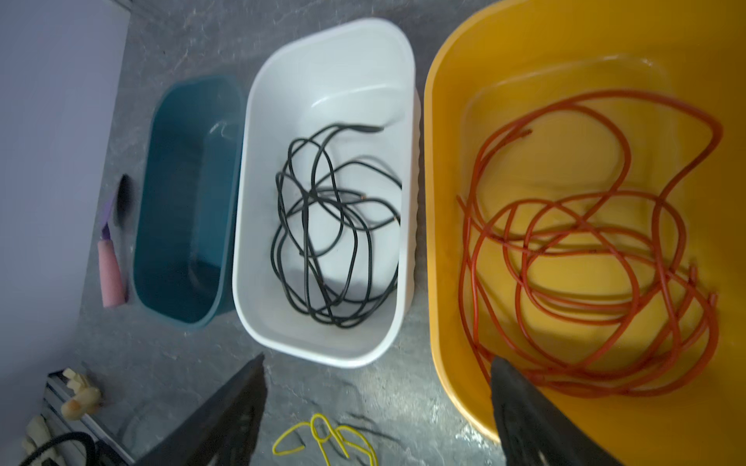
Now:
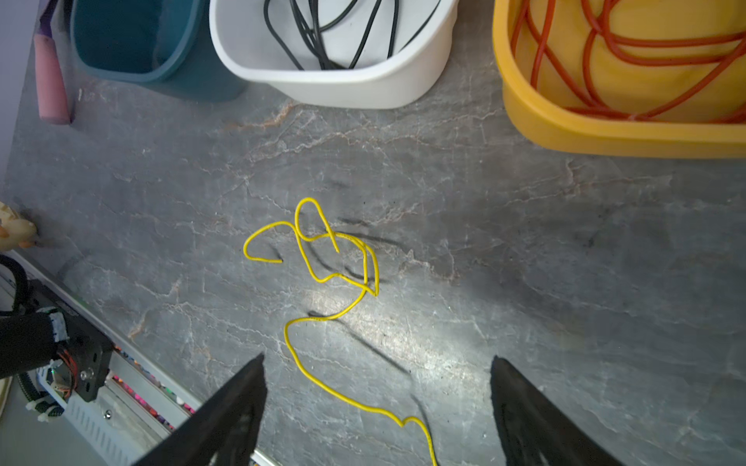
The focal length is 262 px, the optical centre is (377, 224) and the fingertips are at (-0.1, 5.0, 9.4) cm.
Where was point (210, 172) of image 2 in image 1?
[239, 358]
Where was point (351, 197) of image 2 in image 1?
[354, 395]
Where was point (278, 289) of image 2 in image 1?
out of view
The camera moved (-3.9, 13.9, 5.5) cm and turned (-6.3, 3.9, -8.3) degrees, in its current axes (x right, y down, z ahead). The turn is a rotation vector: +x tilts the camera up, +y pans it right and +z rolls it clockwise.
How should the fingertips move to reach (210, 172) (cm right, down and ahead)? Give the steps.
In image 1: (239, 358)
Lens distortion: small, but non-square pixels can throw off triangulation
Depth by eye ≈ 26.0 cm
Right of the camera ≈ -16.7 cm
Down from the camera ≈ -4.8 cm
From the fingertips = (right, down, depth) − fingertips = (-16.7, -4.8, 26.0) − (-0.1, 5.0, 9.4) = (-16.6, -9.8, 16.6) cm
Between the fingers? no
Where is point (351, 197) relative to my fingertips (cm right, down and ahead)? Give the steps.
In image 1: (354, 395)
Lens distortion: small, but non-square pixels can throw off triangulation
Depth by eye ≈ 20.7 cm
Right of the camera = (x − centre x) × depth ÷ focal length = (351 − 377) × 20.7 ÷ 262 = -2.1 cm
Down from the camera = (y − centre y) × depth ÷ focal length = (197 − 224) × 20.7 ÷ 262 = -2.1 cm
From the fingertips = (right, down, depth) − fingertips = (-2.1, -2.1, 20.7) − (-0.1, 5.0, 9.4) = (-2.0, -7.1, 11.3) cm
Between the fingers? no
